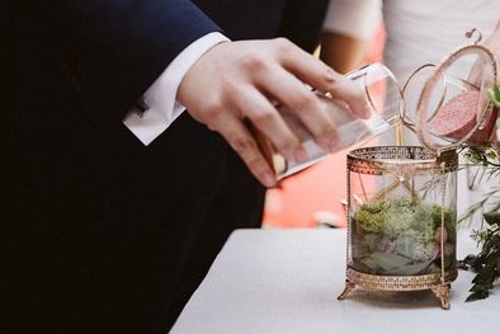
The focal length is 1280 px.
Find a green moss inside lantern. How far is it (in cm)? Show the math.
Pixel: (402, 238)
Edges: (352, 236), (454, 238)
Apparent size = √((454 - 352)² + (238 - 236)²) = 102 px
Actual size ≈ 8.3 cm
Depth = focal length × actual size / apparent size = 1280 × 8.3 / 102 = 104.2 cm
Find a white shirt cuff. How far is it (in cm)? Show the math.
Pixel: (166, 92)
Edges: (136, 136), (215, 32)
Apparent size = √((215 - 136)² + (136 - 32)²) = 131 px
Actual size ≈ 10.2 cm
Depth = focal length × actual size / apparent size = 1280 × 10.2 / 131 = 99.7 cm
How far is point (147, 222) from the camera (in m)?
1.304
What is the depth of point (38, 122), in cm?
128.2
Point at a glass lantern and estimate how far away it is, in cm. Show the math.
Pixel: (416, 182)
Edges: (378, 288), (472, 45)
Apparent size = √((472 - 378)² + (288 - 45)²) = 261 px
Actual size ≈ 21.3 cm
Depth = focal length × actual size / apparent size = 1280 × 21.3 / 261 = 104.5 cm
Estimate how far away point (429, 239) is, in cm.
103.2
